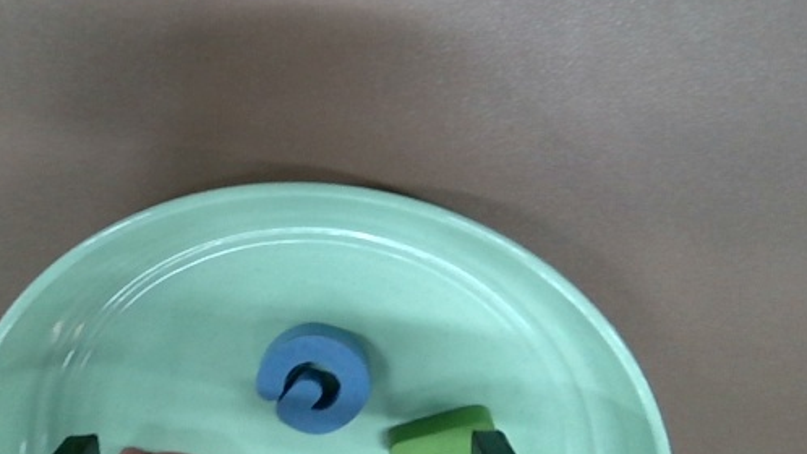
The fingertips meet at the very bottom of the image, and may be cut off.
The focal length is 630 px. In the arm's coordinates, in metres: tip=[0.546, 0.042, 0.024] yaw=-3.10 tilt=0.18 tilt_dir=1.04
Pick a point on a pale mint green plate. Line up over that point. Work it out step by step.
Pale mint green plate: at (135, 342)
Where the gripper would land: (294, 411)
Error right in the image: about -0.047 m
Error up in the image: about 0.016 m
Image right, in the arm's axes = (cos(yaw), sin(yaw)) = (cos(-3.10), sin(-3.10)) = (-0.999, -0.042)
Image up, in the arm's axes = (-sin(yaw), cos(yaw)) = (0.042, -0.999)
Move = error right * image right + error up * image up = -0.047 * (-0.999, -0.042) + 0.016 * (0.042, -0.999) = (0.048, -0.014) m
Target = tip + move = (0.546, 0.042) + (0.048, -0.014) = (0.594, 0.028) m
Distance to move = sqrt(0.048^2 + (-0.014)^2) = 0.050 m
Lined up to begin with (within 0.02 m)? 0.050 >= 0.02, so no
